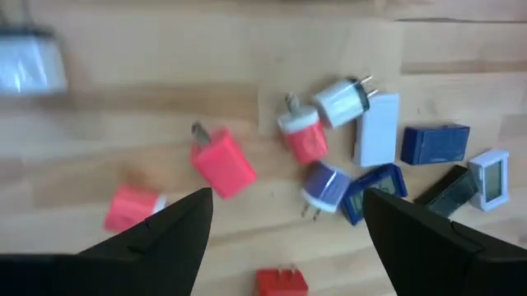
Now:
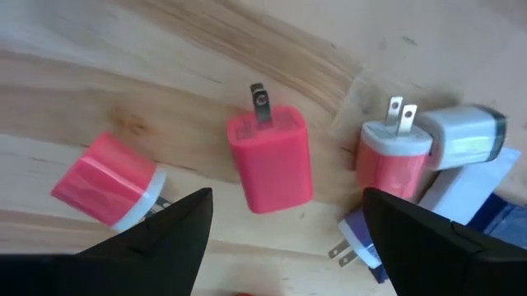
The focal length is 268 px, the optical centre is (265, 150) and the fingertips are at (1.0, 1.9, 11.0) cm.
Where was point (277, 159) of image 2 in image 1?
[219, 161]
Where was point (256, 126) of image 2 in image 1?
[202, 148]
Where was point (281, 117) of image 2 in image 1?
[216, 137]
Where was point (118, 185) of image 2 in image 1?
[138, 210]
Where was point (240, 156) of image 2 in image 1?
[198, 168]
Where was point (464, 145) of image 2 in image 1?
[339, 106]
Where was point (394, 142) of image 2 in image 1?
[294, 123]
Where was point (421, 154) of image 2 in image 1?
[314, 123]
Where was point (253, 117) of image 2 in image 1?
[198, 143]
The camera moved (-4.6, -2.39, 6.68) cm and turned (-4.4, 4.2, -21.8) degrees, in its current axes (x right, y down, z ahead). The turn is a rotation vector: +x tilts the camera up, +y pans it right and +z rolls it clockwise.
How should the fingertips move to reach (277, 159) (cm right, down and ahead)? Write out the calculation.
In image 1: (219, 161)
Lens distortion: small
Corrected for the turn = (219, 161) rotated by (4.4, -4.2, 21.8) degrees = (202, 119)
Shift in x = 202 - 277 = -75 px
Pixels from centre = 202 - 265 = -63 px
Depth = (focal length * move right - pixels from centre * move ahead) / shift = (268 * (-4.6) - (-63) * 6.68) / (-75) = (-1232.8 - (-420.84)) / (-75) = -811.96 / (-75) = 10.8 cm
Right of the camera = (x - centre x) * depth / focal length = (277 - 265) * 10.8 / 268 = 0.5 cm
Down from the camera = (y - centre y) * depth / focal length = (159 - 150) * 10.8 / 268 = 0.4 cm
From the fingertips = (right, down, depth) - fingertips = (0.5, 0.4, 10.8) - (1.0, 1.9, 11.0) = (-0.5, -1.5, -0.2) cm
Between the fingers? maybe
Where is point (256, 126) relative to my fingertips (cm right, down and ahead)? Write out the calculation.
In image 1: (202, 148)
Lens distortion: small
Corrected for the turn = (202, 148) rotated by (4.4, -4.2, 21.8) degrees = (190, 100)
Shift in x = 190 - 256 = -66 px
Pixels from centre = 190 - 265 = -75 px
Depth = (focal length * move right - pixels from centre * move ahead) / shift = (268 * (-4.6) - (-75) * 6.68) / (-66) = (-1232.8 - (-501)) / (-66) = -731.8 / (-66) = 11.1 cm
Right of the camera = (x - centre x) * depth / focal length = (256 - 265) * 11.1 / 268 = -0.4 cm
Down from the camera = (y - centre y) * depth / focal length = (126 - 150) * 11.1 / 268 = -1.0 cm
From the fingertips = (right, down, depth) - fingertips = (-0.4, -1.0, 11.1) - (1.0, 1.9, 11.0) = (-1.4, -2.9, 0.1) cm
Between the fingers? no
